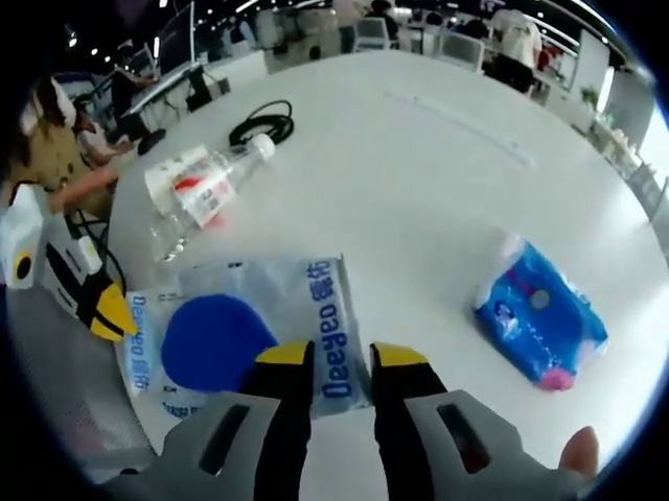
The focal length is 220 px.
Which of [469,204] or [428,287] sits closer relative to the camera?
[428,287]

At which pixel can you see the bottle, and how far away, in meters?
(199,187), 0.168 meters

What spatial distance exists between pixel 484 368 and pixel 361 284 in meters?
0.115

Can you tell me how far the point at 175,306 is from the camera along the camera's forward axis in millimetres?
148

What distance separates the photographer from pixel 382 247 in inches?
6.85

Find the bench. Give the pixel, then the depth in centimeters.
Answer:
[439, 157], 23.1 centimeters

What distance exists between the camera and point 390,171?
220 millimetres

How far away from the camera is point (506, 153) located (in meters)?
0.235

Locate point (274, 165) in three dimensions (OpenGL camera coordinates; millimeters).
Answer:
(-77, 96, -245)

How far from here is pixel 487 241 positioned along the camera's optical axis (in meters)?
0.167

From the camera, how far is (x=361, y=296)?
6.08 inches

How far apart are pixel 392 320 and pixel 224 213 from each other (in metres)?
0.193

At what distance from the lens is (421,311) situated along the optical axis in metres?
0.144

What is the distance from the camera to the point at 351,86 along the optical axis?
385 millimetres

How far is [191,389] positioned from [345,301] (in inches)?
5.37

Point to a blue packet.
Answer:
(538, 317)

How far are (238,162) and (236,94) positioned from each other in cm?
48.1

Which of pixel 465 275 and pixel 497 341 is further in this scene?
pixel 465 275

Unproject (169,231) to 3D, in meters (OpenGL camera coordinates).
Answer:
(-0.160, 0.014, -0.165)

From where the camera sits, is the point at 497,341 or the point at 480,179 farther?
the point at 480,179
